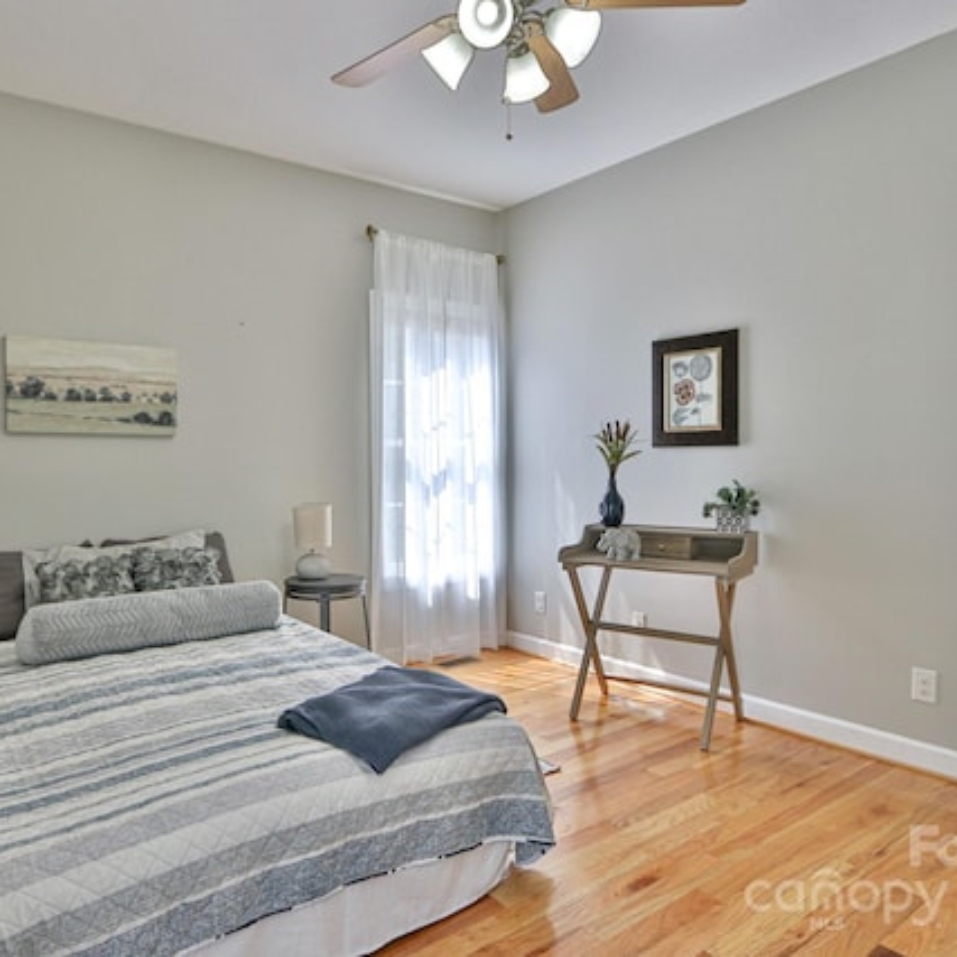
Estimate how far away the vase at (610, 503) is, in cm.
361.9
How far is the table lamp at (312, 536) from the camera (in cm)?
373.6
